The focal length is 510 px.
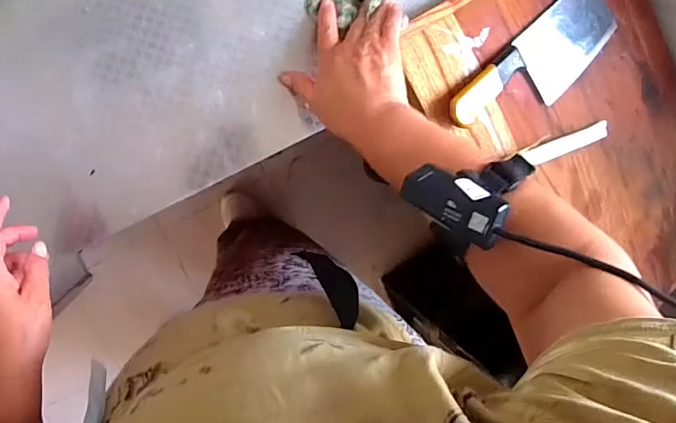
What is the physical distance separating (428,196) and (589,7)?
0.404m

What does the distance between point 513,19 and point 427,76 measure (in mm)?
128

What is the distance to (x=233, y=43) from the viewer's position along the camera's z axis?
47.1cm

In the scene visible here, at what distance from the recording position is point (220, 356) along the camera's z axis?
26.0 centimetres

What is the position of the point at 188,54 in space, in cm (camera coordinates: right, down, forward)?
(-14.5, -15.1, 46.2)

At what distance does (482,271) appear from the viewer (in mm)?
369

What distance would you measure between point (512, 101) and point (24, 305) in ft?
1.663

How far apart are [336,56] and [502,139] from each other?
0.214 m

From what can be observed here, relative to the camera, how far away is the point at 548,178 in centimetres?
56.3

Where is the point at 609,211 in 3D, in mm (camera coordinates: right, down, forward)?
(361, 13, 610)

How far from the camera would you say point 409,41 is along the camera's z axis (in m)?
0.486

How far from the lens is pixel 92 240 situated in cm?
48.2

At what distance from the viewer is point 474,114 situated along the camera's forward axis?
0.502 metres

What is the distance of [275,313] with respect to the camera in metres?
0.399

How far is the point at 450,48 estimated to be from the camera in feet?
1.641

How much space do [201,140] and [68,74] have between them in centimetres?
15.2

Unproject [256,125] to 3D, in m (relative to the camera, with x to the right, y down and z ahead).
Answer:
(-0.080, -0.084, 0.492)
